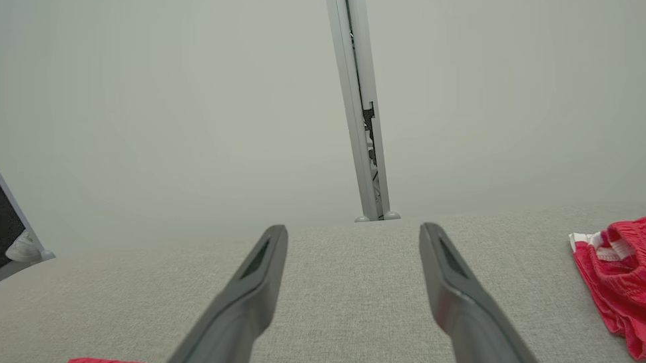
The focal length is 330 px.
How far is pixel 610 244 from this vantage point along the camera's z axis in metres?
0.287

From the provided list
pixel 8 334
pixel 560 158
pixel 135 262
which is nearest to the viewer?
pixel 8 334

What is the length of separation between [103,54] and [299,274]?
69.1cm

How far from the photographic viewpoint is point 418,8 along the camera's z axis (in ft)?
1.952

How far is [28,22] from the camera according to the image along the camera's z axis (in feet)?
2.411

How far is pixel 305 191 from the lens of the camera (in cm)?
77.1

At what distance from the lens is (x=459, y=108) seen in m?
0.640

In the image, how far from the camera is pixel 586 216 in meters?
0.368

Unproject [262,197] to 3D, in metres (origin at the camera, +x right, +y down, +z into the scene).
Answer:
(-0.141, 0.038, 0.796)

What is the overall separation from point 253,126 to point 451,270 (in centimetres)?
69.6

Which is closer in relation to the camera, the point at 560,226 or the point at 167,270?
the point at 560,226

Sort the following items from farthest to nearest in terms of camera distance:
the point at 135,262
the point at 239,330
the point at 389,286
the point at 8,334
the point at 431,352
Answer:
the point at 135,262
the point at 8,334
the point at 389,286
the point at 431,352
the point at 239,330

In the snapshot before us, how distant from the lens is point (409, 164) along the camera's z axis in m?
0.708

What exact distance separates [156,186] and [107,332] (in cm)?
53.2

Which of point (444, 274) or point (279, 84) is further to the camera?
point (279, 84)

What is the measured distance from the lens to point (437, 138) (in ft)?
2.207

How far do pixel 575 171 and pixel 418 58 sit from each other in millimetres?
397

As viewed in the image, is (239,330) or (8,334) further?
(8,334)

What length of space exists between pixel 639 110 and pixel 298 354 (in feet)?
2.420

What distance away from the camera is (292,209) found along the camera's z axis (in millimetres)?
794

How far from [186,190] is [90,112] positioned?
0.920 ft

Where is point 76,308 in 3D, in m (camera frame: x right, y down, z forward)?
(-0.312, 0.162, 0.434)

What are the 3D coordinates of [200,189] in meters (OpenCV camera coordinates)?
(-0.295, 0.020, 0.819)
